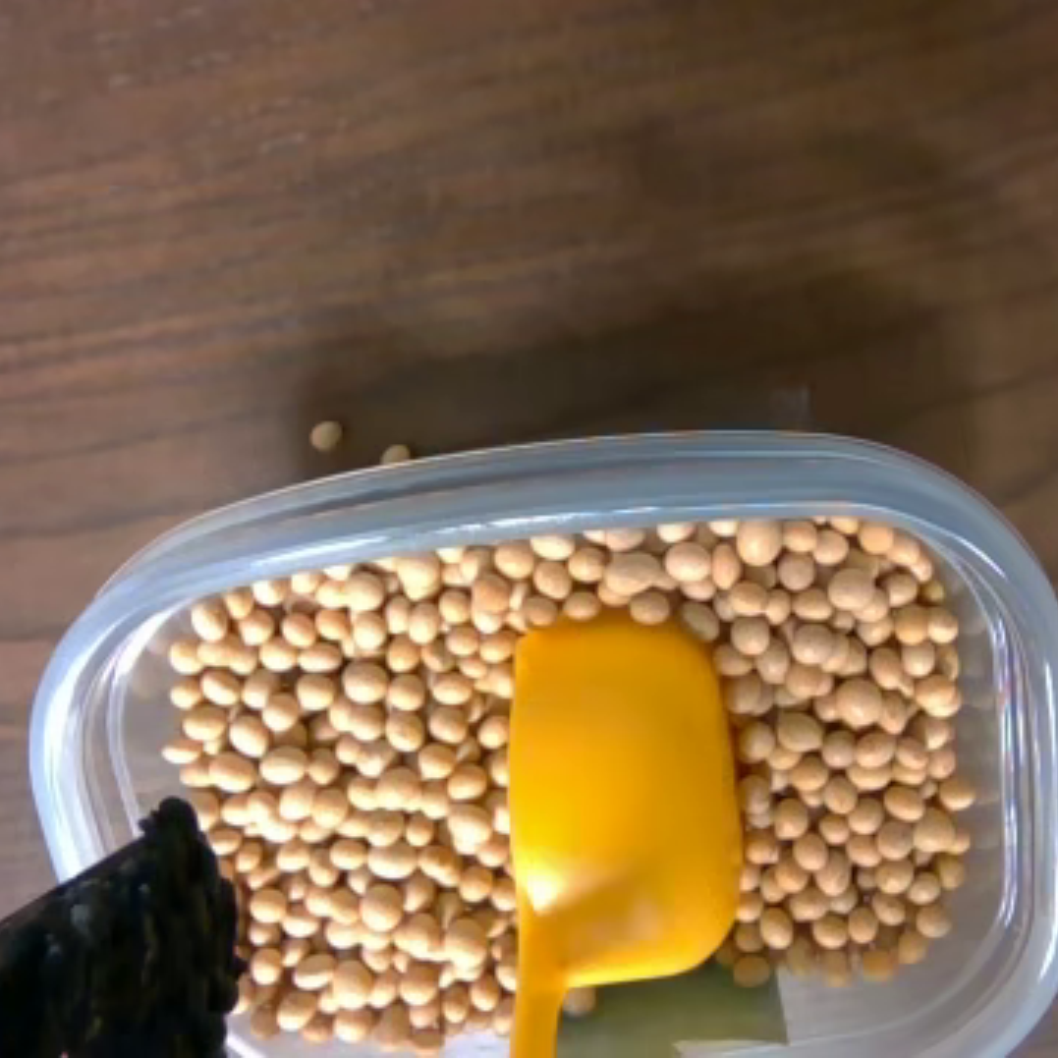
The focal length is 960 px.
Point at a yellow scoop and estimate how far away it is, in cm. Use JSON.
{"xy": [626, 817], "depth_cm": 15.1}
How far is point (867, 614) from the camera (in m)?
0.159
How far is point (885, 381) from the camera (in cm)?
20.5
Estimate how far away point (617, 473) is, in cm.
14.1
